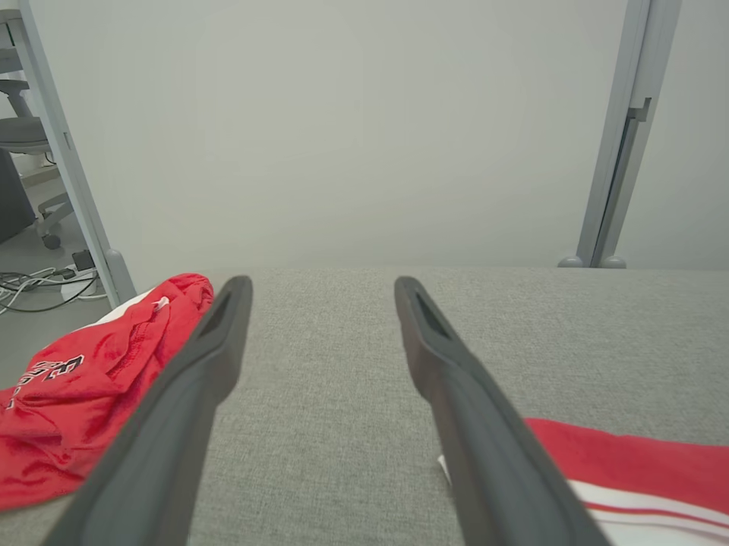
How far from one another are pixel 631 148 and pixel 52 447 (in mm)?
781

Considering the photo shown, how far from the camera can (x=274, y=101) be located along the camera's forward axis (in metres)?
0.63

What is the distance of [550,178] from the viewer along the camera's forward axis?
2.080ft

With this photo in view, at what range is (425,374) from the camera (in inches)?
3.20

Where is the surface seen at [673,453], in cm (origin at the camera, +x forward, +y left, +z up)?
(20.0, -15.9, -9.3)

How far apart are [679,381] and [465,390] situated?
258 millimetres

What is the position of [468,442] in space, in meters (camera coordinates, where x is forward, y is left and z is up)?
(0.064, -0.017, -0.028)

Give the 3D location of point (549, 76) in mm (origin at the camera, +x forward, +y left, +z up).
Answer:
(562, -275, 293)

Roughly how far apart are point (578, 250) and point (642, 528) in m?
0.60

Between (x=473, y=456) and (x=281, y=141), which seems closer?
(x=473, y=456)

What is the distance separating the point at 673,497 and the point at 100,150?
0.94 m

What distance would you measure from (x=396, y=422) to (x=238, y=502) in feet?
0.33

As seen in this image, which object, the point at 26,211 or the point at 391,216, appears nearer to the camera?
the point at 391,216

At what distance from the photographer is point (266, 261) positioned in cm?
78.5

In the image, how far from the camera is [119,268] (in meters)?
0.87

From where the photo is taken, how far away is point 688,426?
21.8cm

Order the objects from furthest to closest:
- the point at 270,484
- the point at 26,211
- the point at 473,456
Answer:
the point at 26,211 > the point at 270,484 > the point at 473,456

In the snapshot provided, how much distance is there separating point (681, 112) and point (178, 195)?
87.9cm

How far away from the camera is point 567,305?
33.3 centimetres

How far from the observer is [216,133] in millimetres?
666

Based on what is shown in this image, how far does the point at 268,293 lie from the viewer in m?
0.39

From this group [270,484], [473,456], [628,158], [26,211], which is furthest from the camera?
[26,211]
